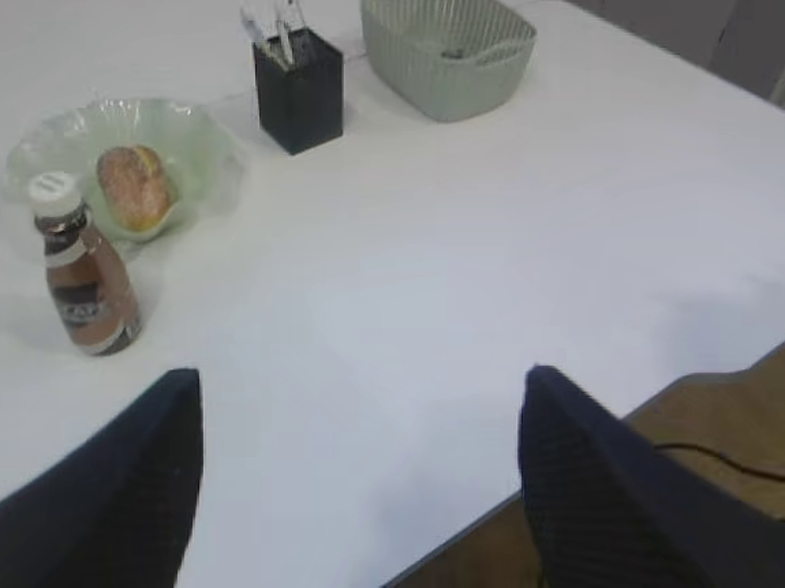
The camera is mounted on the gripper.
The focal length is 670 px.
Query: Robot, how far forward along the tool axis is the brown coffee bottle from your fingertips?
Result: The brown coffee bottle lies ahead of the gripper tips, along the gripper axis, by 351 mm.
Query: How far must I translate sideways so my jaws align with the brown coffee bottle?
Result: The side offset from the fingertips to the brown coffee bottle works out to 197 mm to the left.
